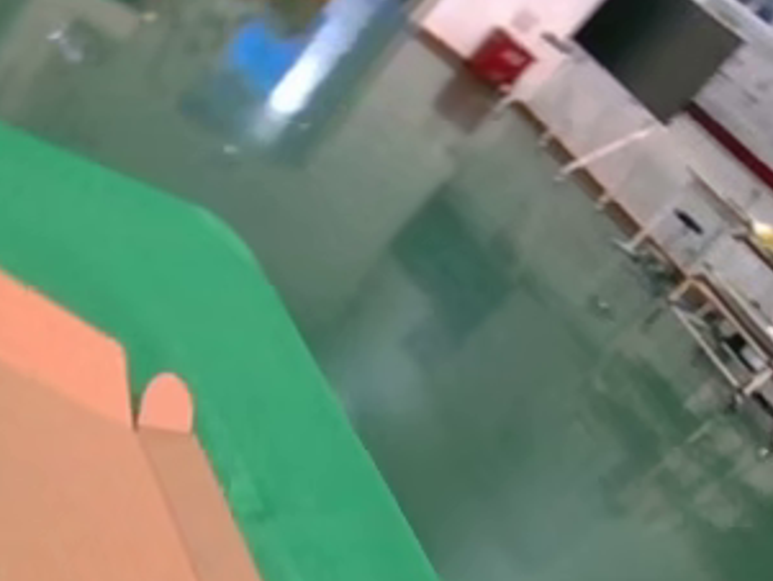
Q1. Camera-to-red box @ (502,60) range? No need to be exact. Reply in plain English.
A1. Estimated at 687 centimeters.

